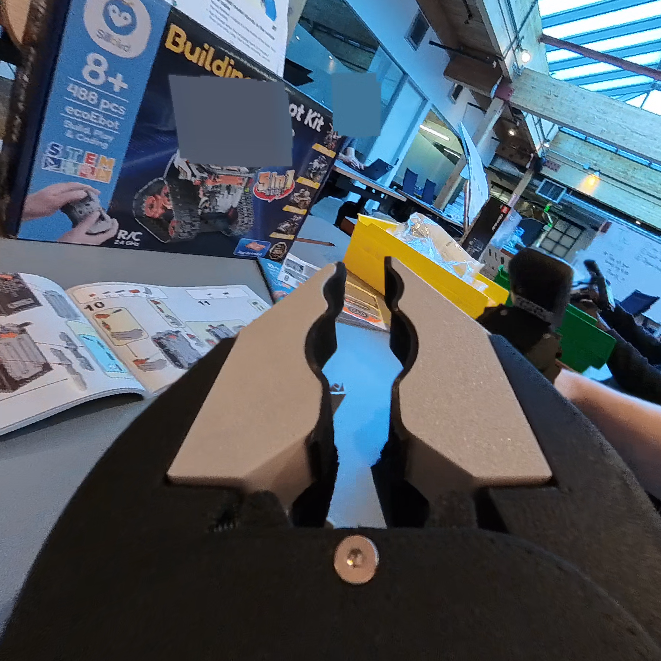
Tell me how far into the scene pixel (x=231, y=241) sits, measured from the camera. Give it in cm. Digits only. 49
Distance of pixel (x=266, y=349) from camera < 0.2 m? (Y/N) Y.
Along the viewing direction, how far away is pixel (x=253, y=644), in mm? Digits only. 48
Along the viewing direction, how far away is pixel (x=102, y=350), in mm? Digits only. 260
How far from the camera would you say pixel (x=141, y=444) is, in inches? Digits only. 3
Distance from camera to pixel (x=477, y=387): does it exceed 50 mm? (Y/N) Y.
